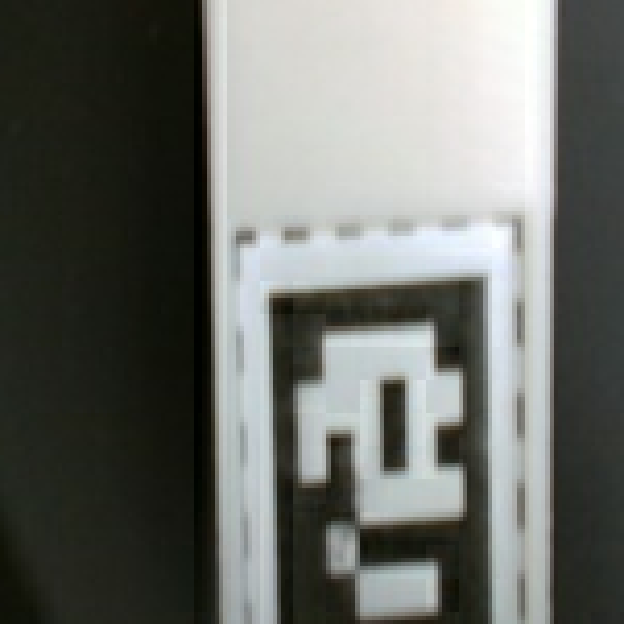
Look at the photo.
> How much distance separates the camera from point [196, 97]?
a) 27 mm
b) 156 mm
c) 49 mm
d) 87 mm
d
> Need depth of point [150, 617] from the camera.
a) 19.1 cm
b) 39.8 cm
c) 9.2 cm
c
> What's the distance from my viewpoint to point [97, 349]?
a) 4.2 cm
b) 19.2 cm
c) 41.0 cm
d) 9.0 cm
d
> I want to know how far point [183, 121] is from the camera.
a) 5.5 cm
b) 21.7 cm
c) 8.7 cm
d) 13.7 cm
c
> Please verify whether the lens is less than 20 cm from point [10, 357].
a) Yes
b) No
a
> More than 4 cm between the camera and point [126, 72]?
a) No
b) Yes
b
